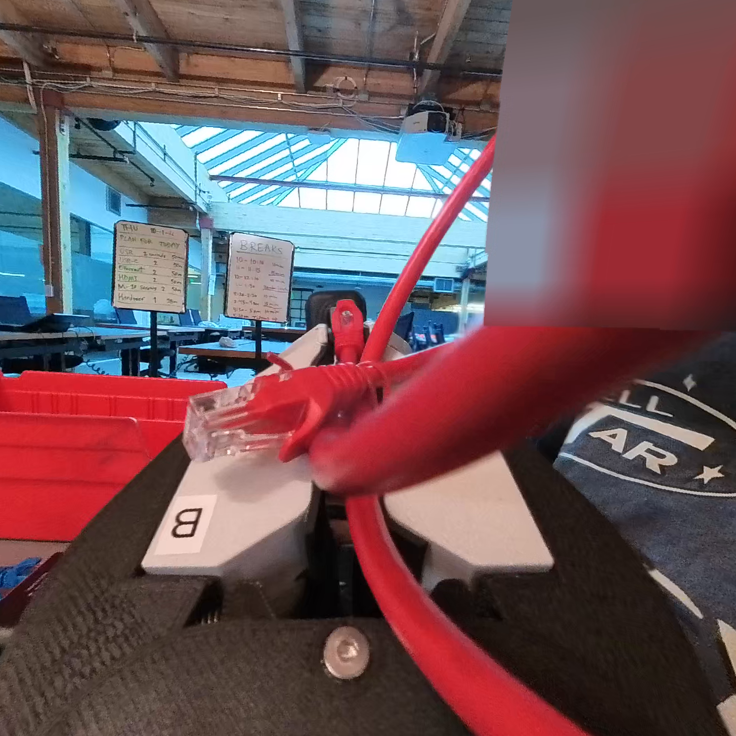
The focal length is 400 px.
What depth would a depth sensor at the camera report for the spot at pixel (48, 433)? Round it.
Approximately 1 foot.

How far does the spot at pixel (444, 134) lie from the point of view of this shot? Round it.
Approximately 11 feet.

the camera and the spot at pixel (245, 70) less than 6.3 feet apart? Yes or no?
No.

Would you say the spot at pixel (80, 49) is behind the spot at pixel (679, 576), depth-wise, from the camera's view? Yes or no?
Yes.

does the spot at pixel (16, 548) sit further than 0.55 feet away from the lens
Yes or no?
Yes.

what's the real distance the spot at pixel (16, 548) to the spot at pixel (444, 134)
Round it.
Approximately 13 feet.

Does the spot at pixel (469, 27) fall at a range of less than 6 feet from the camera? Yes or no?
No.

